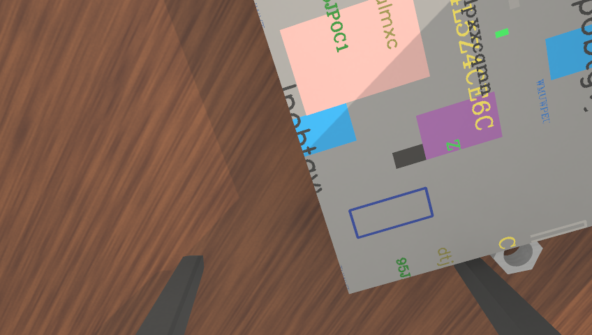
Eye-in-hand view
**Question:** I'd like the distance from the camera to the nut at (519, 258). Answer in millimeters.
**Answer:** 129 millimeters.

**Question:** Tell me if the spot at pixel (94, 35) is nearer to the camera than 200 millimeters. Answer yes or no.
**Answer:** Yes.

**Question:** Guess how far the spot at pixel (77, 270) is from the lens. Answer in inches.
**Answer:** 5.2 inches.

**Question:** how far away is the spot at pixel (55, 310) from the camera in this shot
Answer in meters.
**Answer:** 0.137 meters.

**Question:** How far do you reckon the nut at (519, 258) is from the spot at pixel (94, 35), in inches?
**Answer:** 5.5 inches.

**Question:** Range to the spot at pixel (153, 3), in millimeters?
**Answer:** 111 millimeters.

